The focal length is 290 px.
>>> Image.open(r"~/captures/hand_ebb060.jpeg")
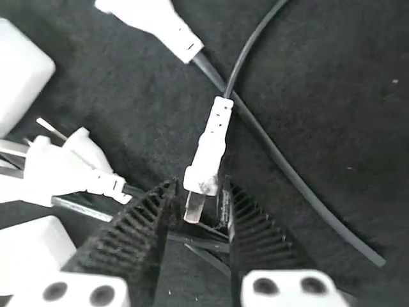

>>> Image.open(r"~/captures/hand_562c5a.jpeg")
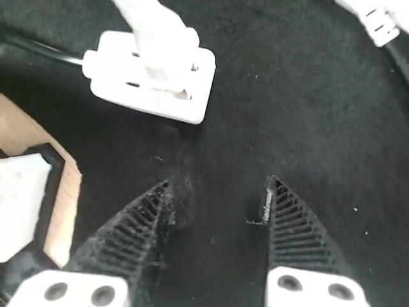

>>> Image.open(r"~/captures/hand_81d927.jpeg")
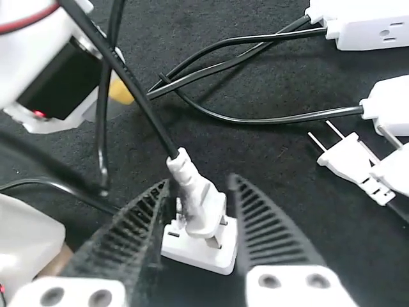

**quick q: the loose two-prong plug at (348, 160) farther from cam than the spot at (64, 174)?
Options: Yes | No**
No

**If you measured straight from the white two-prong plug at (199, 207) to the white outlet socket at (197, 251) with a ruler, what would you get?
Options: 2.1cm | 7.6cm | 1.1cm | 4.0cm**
4.0cm

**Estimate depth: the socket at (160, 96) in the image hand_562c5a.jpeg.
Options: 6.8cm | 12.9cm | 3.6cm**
12.9cm

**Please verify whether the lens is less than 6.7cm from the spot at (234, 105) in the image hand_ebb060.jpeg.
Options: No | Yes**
No

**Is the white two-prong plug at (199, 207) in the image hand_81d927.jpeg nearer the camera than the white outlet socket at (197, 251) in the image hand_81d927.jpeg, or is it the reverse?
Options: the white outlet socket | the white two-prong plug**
the white two-prong plug

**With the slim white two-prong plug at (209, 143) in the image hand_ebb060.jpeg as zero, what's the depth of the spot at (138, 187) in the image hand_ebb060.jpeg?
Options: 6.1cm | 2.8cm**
2.8cm

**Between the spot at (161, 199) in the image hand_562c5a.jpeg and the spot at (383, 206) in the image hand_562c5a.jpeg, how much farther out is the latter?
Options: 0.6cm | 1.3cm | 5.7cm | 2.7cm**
2.7cm

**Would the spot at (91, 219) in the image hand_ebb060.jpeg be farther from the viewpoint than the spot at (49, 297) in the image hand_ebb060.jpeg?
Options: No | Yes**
Yes

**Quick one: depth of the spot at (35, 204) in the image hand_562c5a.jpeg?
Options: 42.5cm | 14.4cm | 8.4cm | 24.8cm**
14.4cm

